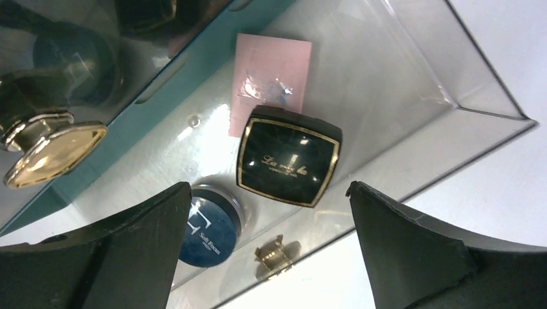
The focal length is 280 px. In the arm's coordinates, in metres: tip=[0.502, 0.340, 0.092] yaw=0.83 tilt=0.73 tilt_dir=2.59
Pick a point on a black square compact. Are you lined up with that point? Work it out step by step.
Black square compact: pixel (288, 156)
Spot straight below the gripper: (280, 168)
Error right in the image ~ 0.006 m
Error up in the image ~ 0.010 m
Image right, in the arm's axes = (cos(yaw), sin(yaw)) = (cos(0.83), sin(0.83)) = (0.675, 0.738)
Image up, in the arm's axes = (-sin(yaw), cos(yaw)) = (-0.738, 0.675)
Move = error right * image right + error up * image up = 0.006 * (0.675, 0.738) + 0.010 * (-0.738, 0.675) = (-0.003, 0.011) m
Goal = tip + move = (0.502, 0.340) + (-0.003, 0.011) = (0.499, 0.351) m
Distance to move = sqrt((-0.003)**2 + 0.011**2) = 0.011 m
Lined up (within 0.02 m)? 0.011 < 0.02, so yes
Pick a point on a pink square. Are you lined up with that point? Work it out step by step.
Pink square: pixel (271, 80)
Spot straight below the gripper: (280, 168)
Error right in the image ~ -0.009 m
Error up in the image ~ 0.060 m
Image right, in the arm's axes = (cos(yaw), sin(yaw)) = (cos(0.83), sin(0.83)) = (0.675, 0.738)
Image up, in the arm's axes = (-sin(yaw), cos(yaw)) = (-0.738, 0.675)
Move = error right * image right + error up * image up = -0.009 * (0.675, 0.738) + 0.060 * (-0.738, 0.675) = (-0.050, 0.034) m
Goal = tip + move = (0.502, 0.340) + (-0.050, 0.034) = (0.452, 0.374) m
Distance to move = sqrt((-0.050)**2 + 0.034**2) = 0.060 m
Lined up (within 0.02 m)? 0.060 >= 0.02, so no
